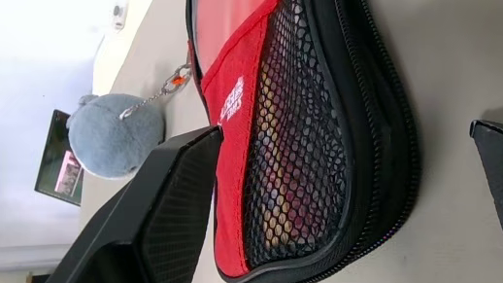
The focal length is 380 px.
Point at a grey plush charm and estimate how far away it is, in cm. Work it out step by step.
Position in the image: (111, 144)
Opposite edges: (69, 136), (163, 136)
Apparent span = 163 − 69 = 94 px
True span ≈ 8.1 cm
Distance from the camera = focal length × true span / apparent span = 380 × 8.1 / 94 = 32.7 cm
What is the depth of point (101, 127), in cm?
33.8
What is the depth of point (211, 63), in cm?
22.0
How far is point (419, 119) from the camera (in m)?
0.109
